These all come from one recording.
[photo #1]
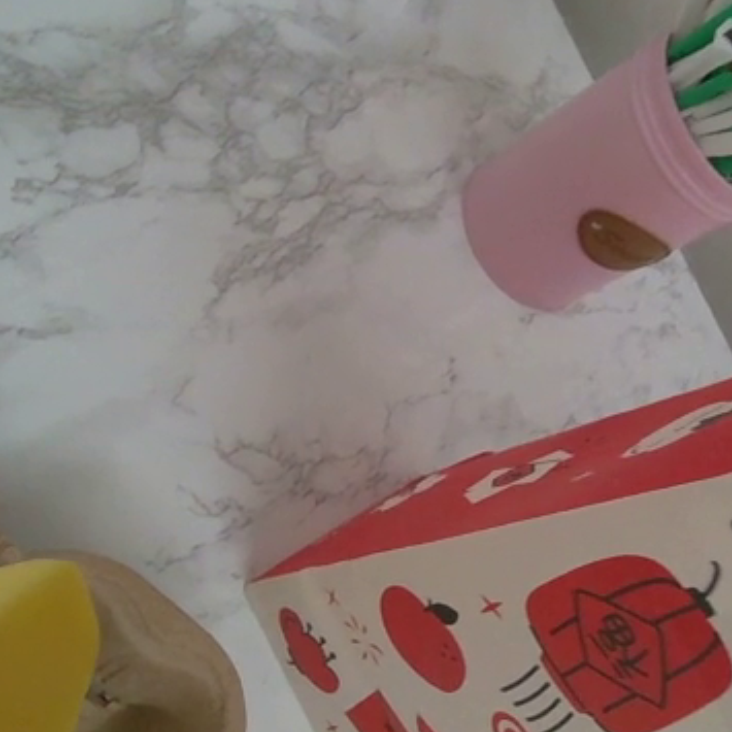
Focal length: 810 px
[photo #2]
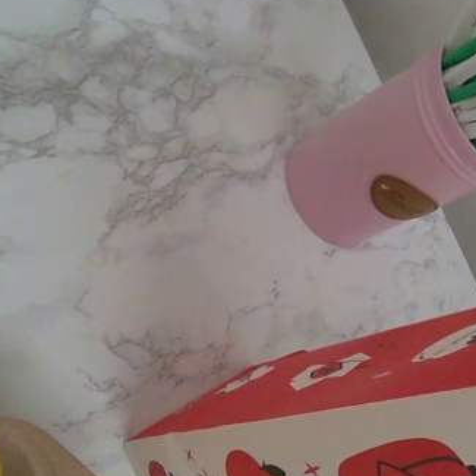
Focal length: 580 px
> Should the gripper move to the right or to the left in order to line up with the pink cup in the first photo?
Right
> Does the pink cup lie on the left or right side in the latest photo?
Right
